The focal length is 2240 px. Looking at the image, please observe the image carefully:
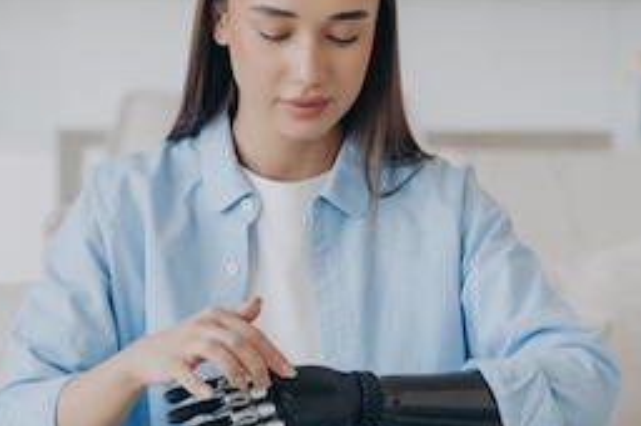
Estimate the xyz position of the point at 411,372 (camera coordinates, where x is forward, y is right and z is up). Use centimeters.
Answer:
(223, 9, -16)

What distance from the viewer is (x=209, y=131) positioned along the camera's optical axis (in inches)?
91.4

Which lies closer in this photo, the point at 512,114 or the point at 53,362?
the point at 53,362

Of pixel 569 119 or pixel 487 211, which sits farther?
pixel 569 119

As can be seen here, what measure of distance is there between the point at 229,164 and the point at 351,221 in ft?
0.45

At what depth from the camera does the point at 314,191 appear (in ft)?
7.52

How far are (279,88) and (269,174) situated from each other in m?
0.16

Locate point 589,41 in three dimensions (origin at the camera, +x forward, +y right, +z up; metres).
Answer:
(7.72, 0.92, 0.59)

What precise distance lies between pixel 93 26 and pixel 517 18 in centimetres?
144

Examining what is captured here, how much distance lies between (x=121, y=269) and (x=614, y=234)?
330 cm

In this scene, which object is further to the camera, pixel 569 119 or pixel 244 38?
pixel 569 119

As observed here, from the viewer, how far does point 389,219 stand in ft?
7.45

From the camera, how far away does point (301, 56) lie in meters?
2.14

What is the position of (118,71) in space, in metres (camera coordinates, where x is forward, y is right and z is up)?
(7.69, -0.69, 0.48)

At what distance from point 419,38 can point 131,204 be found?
5478mm

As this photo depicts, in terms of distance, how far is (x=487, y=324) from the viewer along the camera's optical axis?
221 centimetres

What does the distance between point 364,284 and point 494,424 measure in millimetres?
288

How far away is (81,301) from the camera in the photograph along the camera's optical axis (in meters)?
2.23

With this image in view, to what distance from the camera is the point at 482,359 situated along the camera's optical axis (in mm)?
2127

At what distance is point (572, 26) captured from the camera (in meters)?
7.71

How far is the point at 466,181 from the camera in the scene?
2.32 metres
